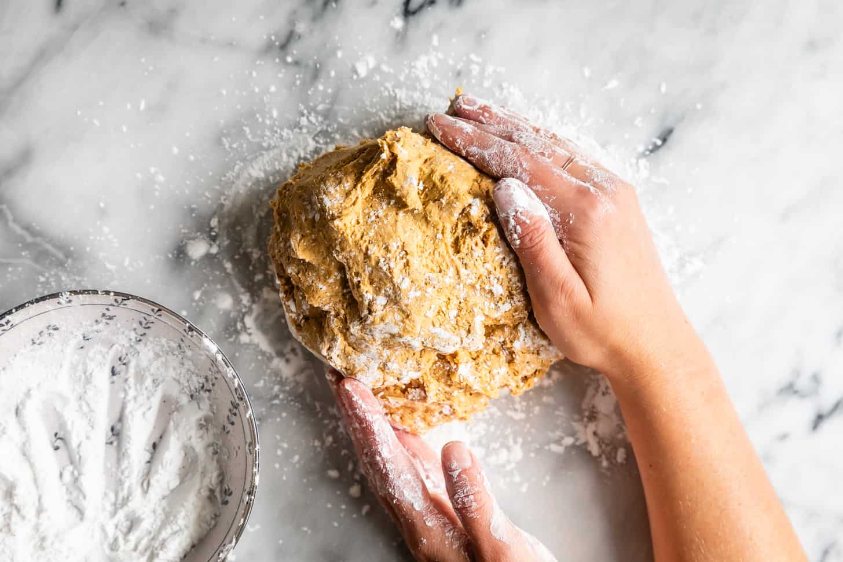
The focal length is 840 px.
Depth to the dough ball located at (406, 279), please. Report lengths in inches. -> ~16.8 in.
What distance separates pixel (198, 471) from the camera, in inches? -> ~18.7 in.
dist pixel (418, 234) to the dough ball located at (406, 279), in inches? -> ~0.9 in.
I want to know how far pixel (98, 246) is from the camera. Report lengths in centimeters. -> ~50.1 cm.
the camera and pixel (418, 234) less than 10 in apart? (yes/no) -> No.
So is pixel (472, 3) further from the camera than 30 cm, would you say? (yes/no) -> Yes.
